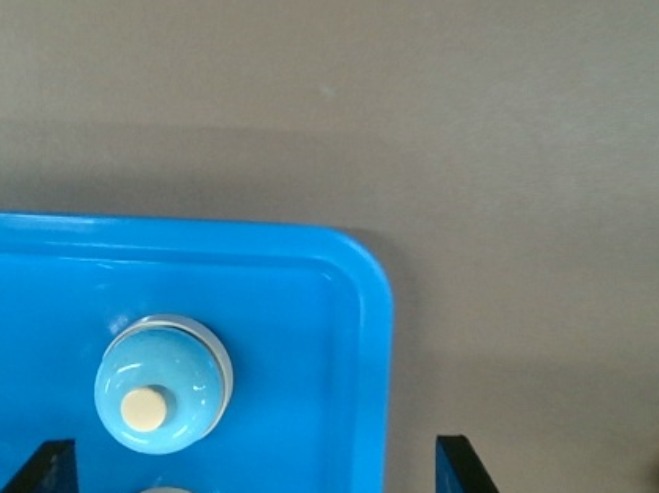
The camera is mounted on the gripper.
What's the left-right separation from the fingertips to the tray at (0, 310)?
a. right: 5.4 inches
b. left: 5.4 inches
b
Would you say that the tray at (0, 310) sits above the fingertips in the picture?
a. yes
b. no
a
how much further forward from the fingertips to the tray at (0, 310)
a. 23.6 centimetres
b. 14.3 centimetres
b
